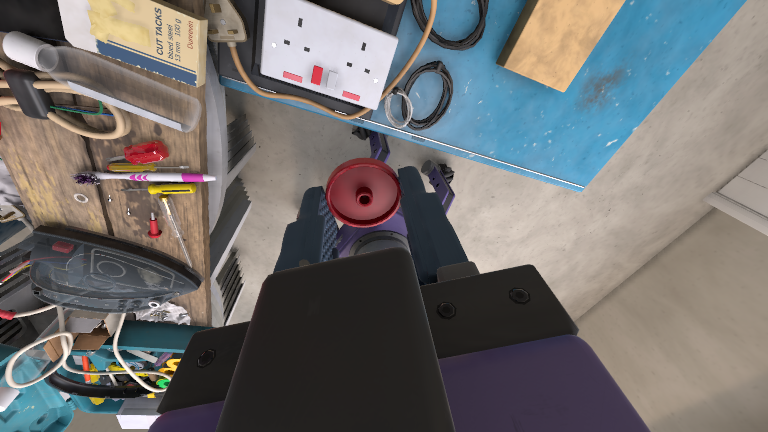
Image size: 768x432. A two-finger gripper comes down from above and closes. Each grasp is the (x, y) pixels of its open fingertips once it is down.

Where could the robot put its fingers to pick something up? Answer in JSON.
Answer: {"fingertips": [[137, 133], [160, 165]]}

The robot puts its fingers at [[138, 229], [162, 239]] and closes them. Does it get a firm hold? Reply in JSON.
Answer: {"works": false, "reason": "slips"}

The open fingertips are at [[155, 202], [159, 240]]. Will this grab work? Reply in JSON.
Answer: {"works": true}

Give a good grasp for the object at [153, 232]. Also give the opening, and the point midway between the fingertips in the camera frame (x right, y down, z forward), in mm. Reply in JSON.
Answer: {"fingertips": [[143, 218], [168, 228]], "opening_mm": 34, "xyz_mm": [-360, 12, 437]}

